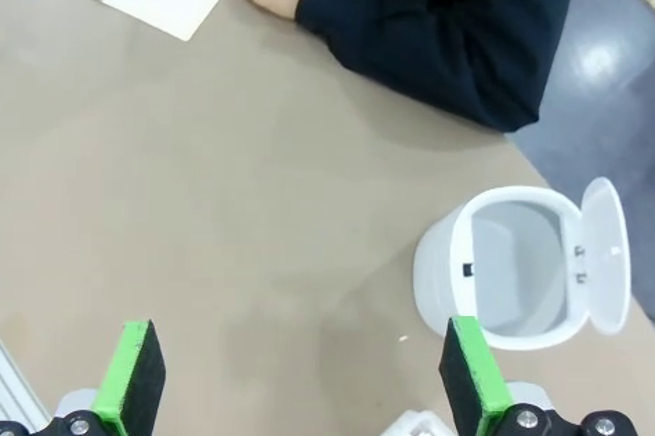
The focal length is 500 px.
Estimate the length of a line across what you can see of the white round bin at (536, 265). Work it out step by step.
True span: about 13.4 cm
Edge pixels: (513, 186), (529, 350)
Span in the image = sqrt((529 - 513)^2 + (350 - 186)^2) = 165 px
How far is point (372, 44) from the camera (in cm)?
50.9
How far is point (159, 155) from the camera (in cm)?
51.4
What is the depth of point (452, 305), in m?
0.388
